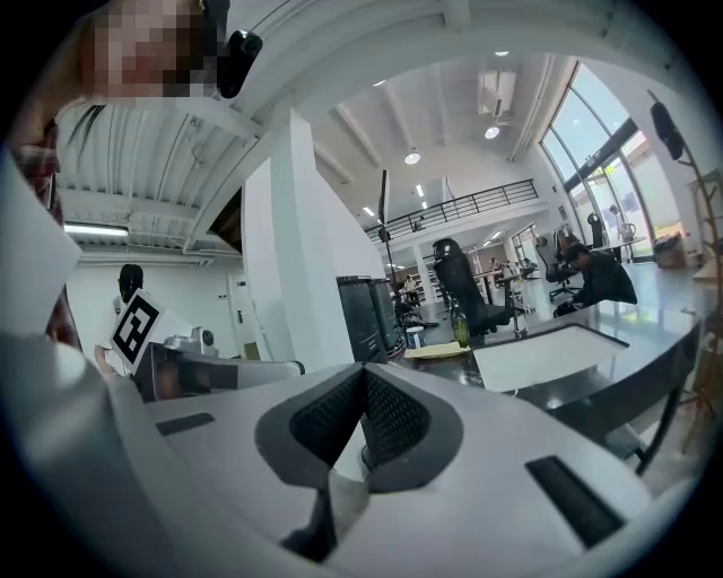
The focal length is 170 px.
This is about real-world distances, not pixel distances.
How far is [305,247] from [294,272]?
140 millimetres

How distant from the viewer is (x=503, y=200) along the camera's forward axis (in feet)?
14.365

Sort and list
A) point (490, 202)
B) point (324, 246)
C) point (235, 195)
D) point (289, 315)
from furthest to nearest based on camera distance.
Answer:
point (490, 202)
point (235, 195)
point (324, 246)
point (289, 315)

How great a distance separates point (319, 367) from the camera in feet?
2.599

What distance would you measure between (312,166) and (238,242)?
95.85 inches

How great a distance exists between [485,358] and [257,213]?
2.200 m

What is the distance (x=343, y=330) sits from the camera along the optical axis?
97.2 centimetres

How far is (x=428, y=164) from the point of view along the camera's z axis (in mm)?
5143

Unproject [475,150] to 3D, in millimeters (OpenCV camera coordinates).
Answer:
(3836, -4649, 4390)

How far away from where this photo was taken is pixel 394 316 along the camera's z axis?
2.325 m

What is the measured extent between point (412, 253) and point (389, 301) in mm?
4626

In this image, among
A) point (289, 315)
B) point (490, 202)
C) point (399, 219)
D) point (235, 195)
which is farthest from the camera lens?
point (399, 219)

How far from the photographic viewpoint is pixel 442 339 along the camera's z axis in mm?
2316

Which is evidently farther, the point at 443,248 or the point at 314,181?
the point at 443,248

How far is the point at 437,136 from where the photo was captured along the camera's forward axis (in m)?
4.303

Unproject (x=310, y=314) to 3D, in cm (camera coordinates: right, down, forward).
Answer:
(-26.4, 14.5, 80.2)

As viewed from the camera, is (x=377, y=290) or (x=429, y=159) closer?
(x=377, y=290)

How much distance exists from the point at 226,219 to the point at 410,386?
3.286 meters

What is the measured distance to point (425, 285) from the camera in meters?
6.062

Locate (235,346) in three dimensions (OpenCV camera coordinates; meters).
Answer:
(-3.083, 1.475, 3.396)

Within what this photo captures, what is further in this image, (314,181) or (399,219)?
(399,219)

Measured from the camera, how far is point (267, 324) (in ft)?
4.786

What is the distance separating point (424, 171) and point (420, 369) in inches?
268.68
